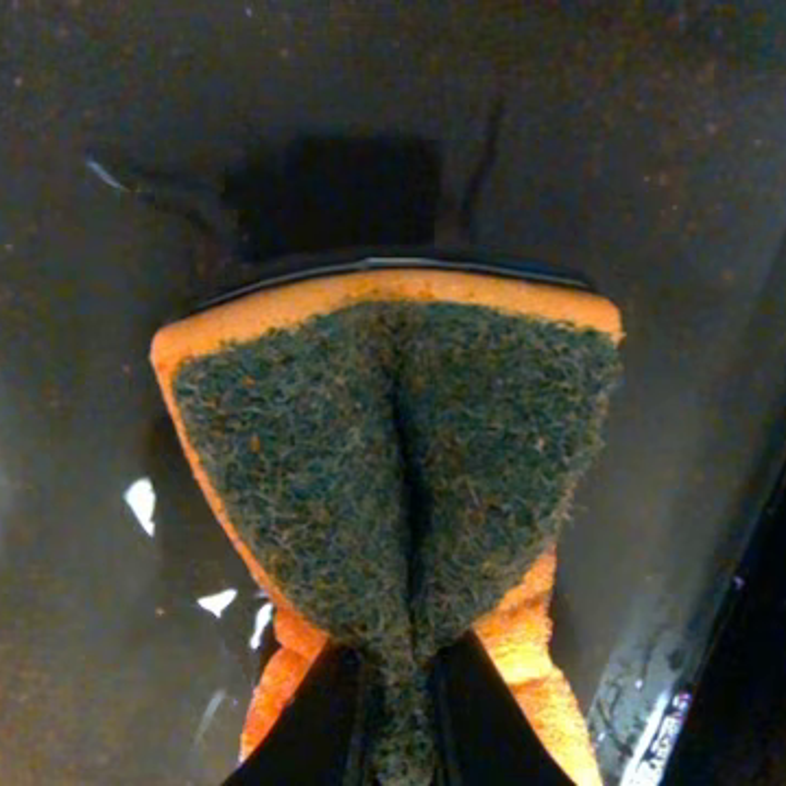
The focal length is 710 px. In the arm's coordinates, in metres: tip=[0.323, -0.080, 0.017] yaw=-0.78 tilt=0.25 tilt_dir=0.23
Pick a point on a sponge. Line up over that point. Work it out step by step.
Sponge: pixel (387, 394)
Going straight down, the gripper lands at: (398, 645)
Gap right in the picture ≈ -0.001 m
Gap up in the picture ≈ 0.035 m
Picture right, in the arm's axes = (cos(yaw), sin(yaw)) = (cos(-0.78), sin(-0.78)) = (0.711, -0.703)
Picture up, in the arm's axes = (-sin(yaw), cos(yaw)) = (0.703, 0.711)
Move = gap right × picture right + gap up × picture up = -0.001 × (0.711, -0.703) + 0.035 × (0.703, 0.711) = (0.024, 0.026) m
Target = tip + move = (0.323, -0.080) + (0.024, 0.026) = (0.347, -0.054) m
Length of the move = √(0.024² + 0.026²) = 0.035 m
Lined up to begin with (within 0.02 m)? 0.035 ≥ 0.02, so no
